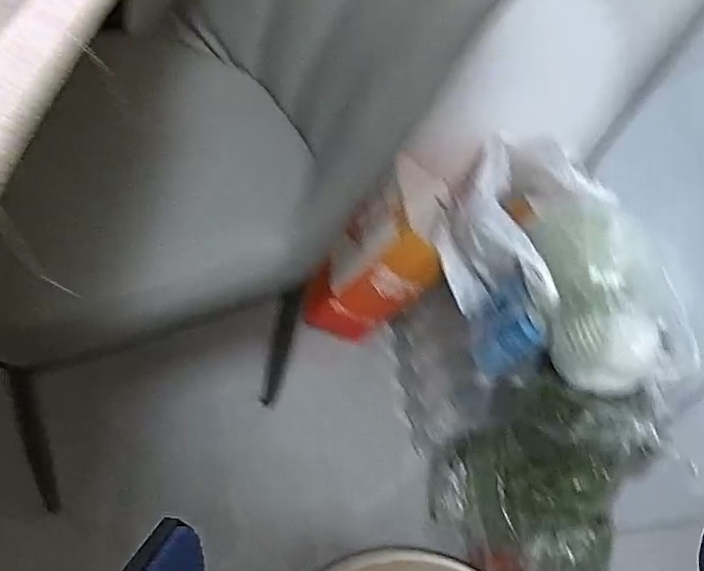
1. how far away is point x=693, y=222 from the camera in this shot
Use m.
Around 0.810 m.
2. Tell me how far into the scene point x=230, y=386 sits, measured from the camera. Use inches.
Around 38.8 in.
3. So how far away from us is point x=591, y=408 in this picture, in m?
Around 0.753 m.
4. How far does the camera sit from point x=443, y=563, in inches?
Around 18.0 in.
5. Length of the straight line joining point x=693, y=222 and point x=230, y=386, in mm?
Around 753 mm.
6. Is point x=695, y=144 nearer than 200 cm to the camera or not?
Yes.
